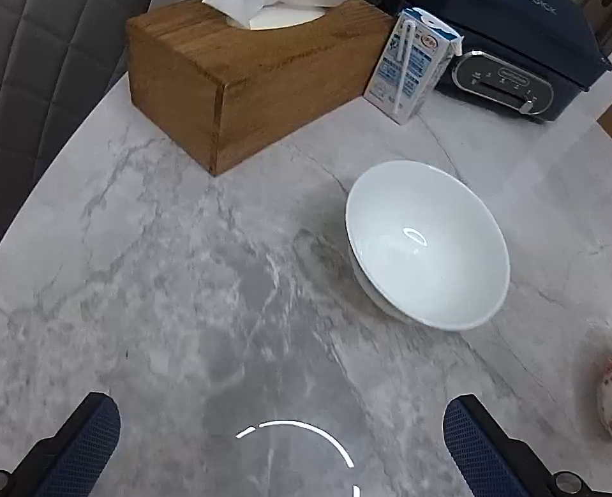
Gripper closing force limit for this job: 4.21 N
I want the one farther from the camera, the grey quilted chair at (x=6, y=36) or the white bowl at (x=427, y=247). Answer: the grey quilted chair
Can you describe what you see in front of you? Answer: A white bowl sits on a grey marble-patterned table, with a wooden tissue box, a small drink carton with a straw and a dark blue appliance behind it, and two gripper fingertips at the bottom.
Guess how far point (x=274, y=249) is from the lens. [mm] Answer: 236 mm
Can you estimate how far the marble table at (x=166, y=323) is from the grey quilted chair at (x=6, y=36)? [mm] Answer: 485 mm
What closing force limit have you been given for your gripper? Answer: 4.21 N
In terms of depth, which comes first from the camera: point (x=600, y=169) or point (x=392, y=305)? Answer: point (x=392, y=305)
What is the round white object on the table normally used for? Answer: Holding food or liquid
